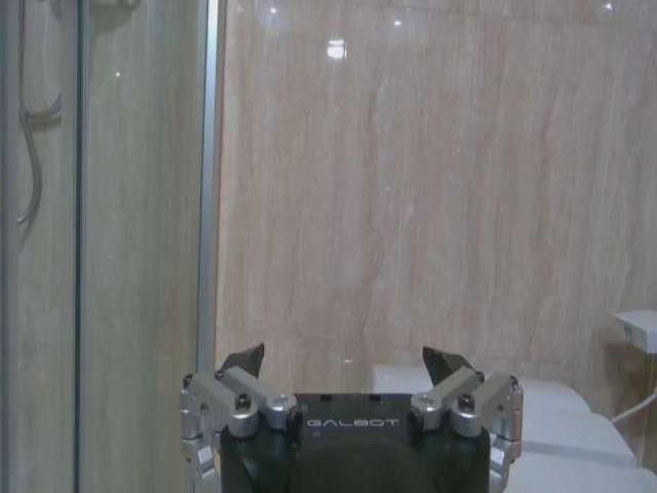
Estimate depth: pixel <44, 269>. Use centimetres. The camera is 82.4 cm from pixel <44, 269>.
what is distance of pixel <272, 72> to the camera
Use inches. Roughly 32.4 in from the viewpoint.
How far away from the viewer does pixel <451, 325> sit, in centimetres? Roughly 80.6 cm from the viewpoint.
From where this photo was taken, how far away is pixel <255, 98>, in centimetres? It's about 82.9 cm away.
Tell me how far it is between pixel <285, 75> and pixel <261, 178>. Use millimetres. Just about 198 mm.
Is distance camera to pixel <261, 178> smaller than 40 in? yes
